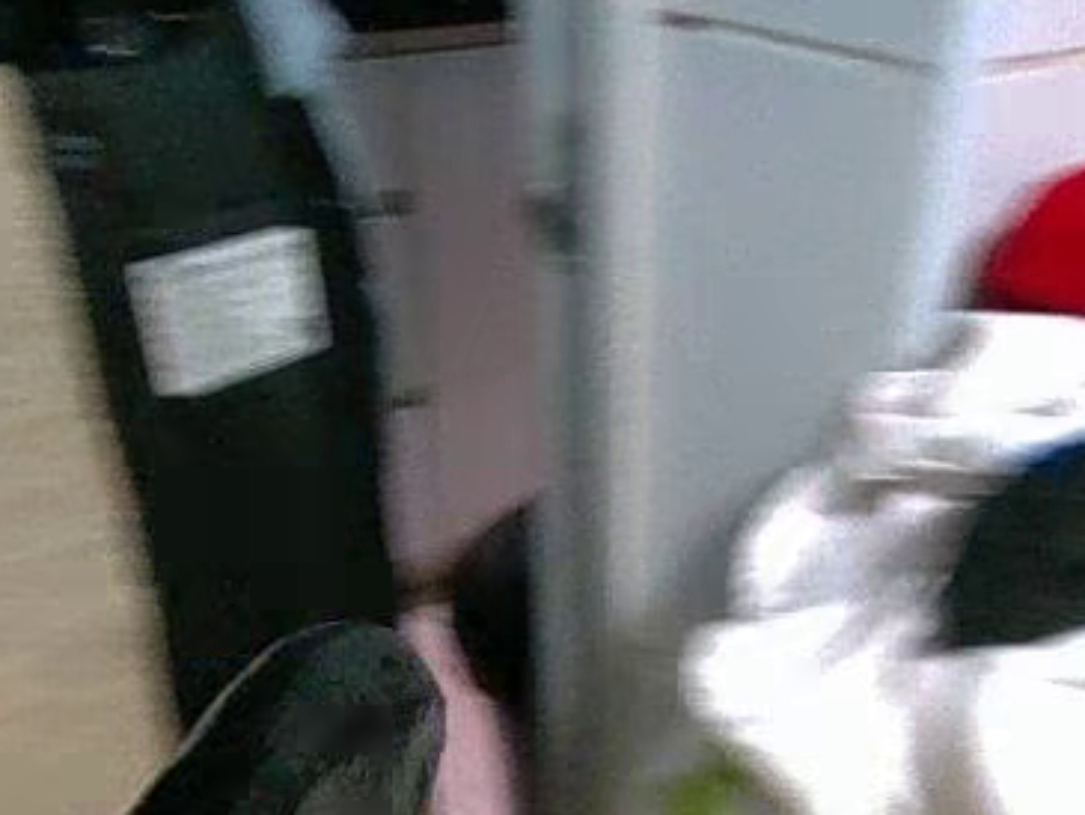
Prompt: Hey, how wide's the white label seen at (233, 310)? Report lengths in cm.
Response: About 4.9 cm.

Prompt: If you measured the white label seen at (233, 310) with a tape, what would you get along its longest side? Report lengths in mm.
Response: It's 70 mm long.

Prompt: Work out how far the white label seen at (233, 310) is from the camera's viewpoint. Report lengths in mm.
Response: Approximately 435 mm.

